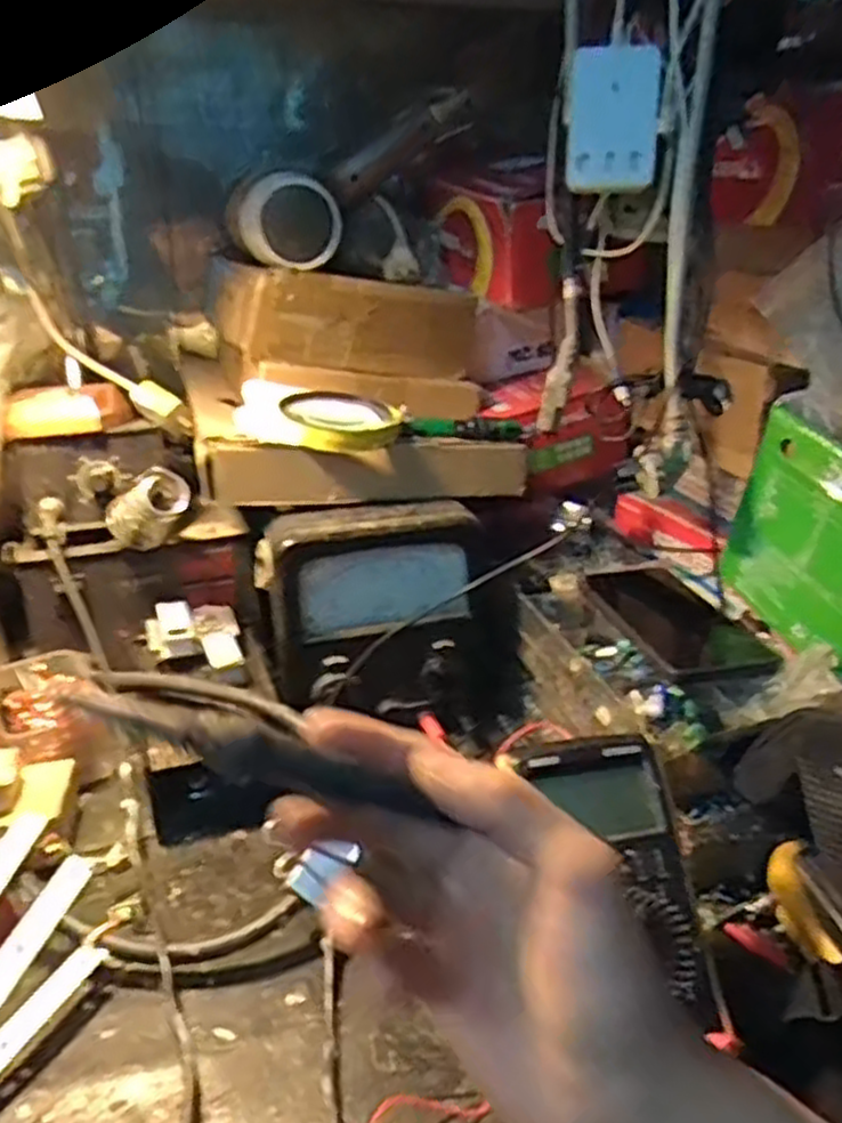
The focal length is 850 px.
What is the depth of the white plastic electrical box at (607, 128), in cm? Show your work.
Endpoints: (616, 44), (608, 194)
Actual span ≈ 9.0 cm
Apparent span = √((616 - 608)² + (194 - 44)²) = 150 px
Depth = focal length × actual span / apparent span = 850 × 9.0 / 150 = 51.0 cm
